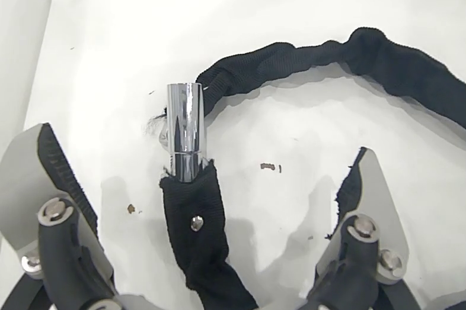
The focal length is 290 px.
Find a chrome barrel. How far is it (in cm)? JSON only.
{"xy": [184, 128], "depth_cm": 12.4}
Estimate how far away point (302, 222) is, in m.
0.147
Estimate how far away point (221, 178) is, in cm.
16.1
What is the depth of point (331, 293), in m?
0.070
